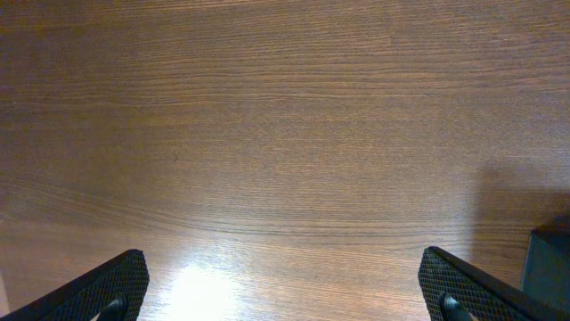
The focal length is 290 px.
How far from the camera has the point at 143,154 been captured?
14.91 inches

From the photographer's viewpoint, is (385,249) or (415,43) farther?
(385,249)

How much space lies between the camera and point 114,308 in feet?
0.264

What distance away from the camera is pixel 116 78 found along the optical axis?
0.368 m

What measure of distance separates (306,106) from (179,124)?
6.34 inches

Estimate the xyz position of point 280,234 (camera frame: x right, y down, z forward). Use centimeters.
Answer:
(-0.7, 8.9, 35.4)

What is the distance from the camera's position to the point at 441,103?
290 mm

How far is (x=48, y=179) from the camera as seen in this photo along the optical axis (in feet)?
1.390

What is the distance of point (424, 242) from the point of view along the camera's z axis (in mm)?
317

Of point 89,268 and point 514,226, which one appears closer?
point 514,226

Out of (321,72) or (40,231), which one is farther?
(40,231)

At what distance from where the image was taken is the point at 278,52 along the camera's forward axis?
1.040 feet

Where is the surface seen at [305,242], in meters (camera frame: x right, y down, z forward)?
(0.023, 0.099, 0.349)

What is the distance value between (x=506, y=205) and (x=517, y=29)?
0.555 ft

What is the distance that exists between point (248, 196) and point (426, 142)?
21.0cm

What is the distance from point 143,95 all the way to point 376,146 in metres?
0.289

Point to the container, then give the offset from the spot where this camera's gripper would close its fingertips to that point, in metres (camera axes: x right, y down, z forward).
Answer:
(549,268), offset (0.238, 0.063, 0.161)

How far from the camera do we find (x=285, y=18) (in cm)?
30.9
